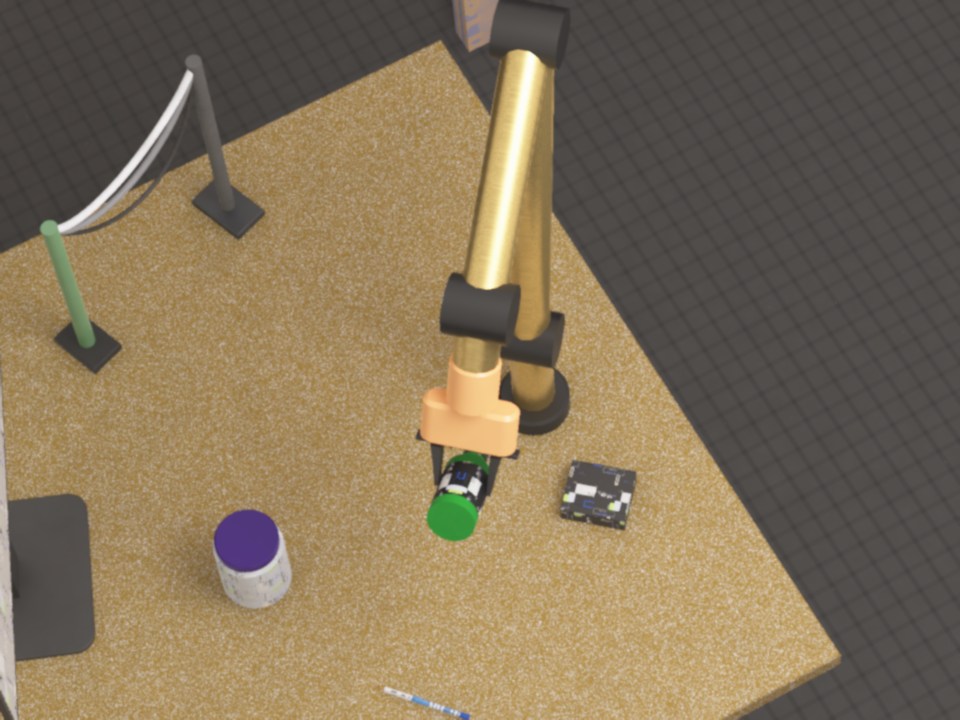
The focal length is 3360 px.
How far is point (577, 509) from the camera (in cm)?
420.3
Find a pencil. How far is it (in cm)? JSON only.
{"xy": [426, 703], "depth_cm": 411.6}
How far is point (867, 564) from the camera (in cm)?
513.0
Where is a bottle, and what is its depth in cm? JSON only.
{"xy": [459, 496], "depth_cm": 381.9}
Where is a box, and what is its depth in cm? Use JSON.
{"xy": [598, 494], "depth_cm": 421.1}
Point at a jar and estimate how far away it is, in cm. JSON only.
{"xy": [251, 558], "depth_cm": 409.5}
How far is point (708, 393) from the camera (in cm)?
528.1
